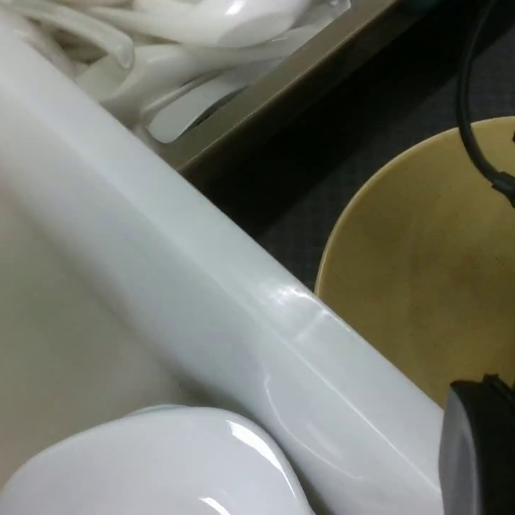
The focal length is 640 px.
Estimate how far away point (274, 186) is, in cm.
40.1
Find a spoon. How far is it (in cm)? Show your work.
Position in the image: (230, 23)
Opposite edges: (113, 23), (293, 23)
Size in pixels = 293 - 113 = 180 px
Actual size ~ 10.5 cm
Distance = focal length * actual size / size in pixels = 640 * 10.5 / 180 = 37.3 cm
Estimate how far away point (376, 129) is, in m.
0.423
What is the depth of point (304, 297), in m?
0.216
